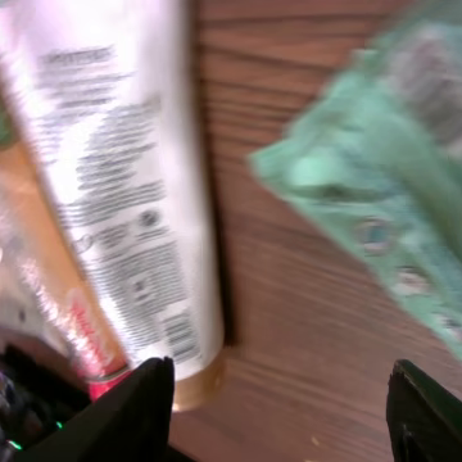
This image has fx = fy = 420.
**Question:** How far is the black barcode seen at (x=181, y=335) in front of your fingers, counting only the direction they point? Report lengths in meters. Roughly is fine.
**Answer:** 0.08 m along the approach axis.

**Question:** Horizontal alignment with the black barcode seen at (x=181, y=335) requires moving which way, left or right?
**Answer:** From what I can see, left.

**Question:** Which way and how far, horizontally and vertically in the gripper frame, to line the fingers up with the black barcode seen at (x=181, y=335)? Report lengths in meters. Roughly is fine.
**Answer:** Move 0.05 m left and 0.05 m down.

